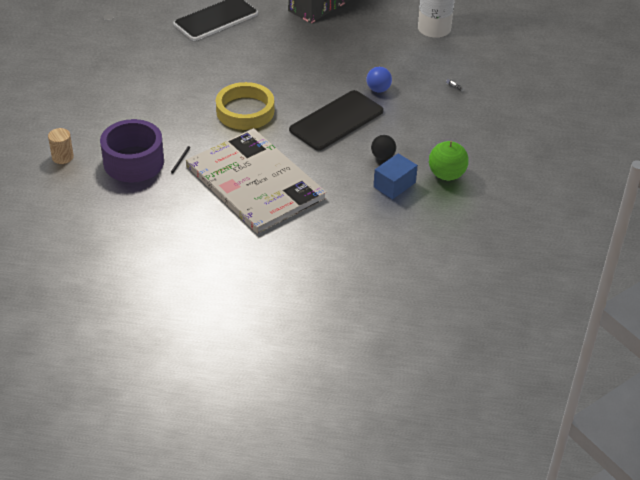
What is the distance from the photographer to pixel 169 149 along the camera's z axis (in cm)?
187.2

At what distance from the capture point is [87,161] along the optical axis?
6.061ft

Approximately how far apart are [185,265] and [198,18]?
0.613 m

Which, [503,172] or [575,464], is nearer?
[575,464]

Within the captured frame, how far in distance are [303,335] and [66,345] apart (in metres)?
0.317

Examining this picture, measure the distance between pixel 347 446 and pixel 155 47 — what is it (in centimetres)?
90.2

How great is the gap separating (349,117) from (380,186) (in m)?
0.176

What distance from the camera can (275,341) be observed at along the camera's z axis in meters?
1.591

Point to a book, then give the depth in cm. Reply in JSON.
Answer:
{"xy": [256, 180], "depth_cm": 180.4}

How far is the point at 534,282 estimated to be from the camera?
1.681 metres

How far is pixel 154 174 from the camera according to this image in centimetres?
182.5

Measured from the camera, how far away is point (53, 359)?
1561mm

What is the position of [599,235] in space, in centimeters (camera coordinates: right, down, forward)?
(41.5, -0.7, 175.3)

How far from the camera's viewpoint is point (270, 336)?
159.8 centimetres

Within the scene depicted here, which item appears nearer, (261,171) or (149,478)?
(149,478)

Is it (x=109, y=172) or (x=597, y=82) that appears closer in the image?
(x=109, y=172)

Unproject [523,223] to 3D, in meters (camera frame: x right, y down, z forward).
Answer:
(0.304, -0.025, 1.768)

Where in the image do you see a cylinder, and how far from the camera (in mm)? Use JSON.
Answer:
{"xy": [60, 145], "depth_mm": 1815}

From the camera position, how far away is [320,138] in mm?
1887
